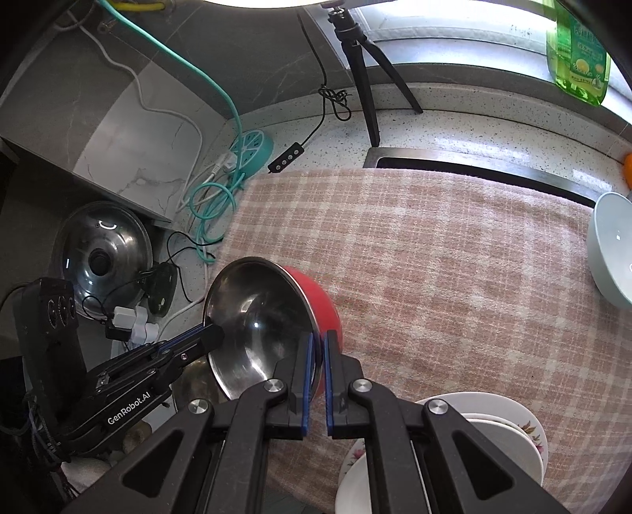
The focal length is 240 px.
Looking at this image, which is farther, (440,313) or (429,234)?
(429,234)

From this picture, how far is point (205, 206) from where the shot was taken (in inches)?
19.86

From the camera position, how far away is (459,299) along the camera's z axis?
19.5cm

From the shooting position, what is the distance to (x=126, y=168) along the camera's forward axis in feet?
1.135

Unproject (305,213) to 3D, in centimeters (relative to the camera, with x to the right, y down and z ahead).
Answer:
(-1.5, -7.9, 30.6)

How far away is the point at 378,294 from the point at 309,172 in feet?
0.660

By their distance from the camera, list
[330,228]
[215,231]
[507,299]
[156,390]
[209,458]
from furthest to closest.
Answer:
1. [215,231]
2. [330,228]
3. [507,299]
4. [156,390]
5. [209,458]

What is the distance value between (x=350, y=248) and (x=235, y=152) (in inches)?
14.21

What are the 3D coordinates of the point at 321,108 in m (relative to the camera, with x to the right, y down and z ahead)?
(0.008, -0.313, 0.385)

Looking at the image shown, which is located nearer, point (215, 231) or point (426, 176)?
point (426, 176)

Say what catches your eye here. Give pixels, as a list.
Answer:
- pale blue bowl (612, 253)
- glass pot lid (102, 253)

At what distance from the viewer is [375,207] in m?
0.263

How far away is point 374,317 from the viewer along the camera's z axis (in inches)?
9.07

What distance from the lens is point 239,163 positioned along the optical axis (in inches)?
15.65

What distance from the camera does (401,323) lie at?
216 mm

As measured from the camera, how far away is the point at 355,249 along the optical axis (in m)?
0.259

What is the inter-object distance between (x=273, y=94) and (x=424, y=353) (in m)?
0.509

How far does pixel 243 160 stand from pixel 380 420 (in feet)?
1.571
